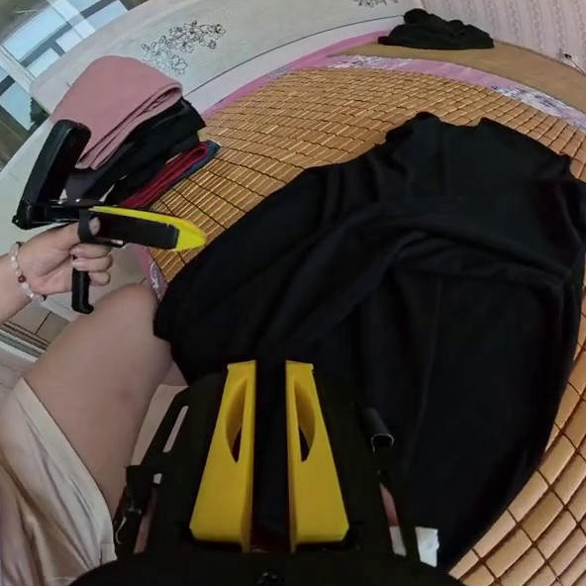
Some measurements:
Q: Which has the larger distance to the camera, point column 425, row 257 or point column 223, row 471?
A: point column 425, row 257
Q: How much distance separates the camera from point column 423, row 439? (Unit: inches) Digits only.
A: 6.8
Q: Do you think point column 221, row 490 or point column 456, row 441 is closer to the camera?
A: point column 221, row 490
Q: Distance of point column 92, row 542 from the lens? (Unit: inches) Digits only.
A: 6.1
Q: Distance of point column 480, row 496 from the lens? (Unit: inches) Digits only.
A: 5.3
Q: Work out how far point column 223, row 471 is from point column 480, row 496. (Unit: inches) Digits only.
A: 7.7
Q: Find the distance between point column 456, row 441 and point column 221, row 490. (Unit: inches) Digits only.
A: 7.4
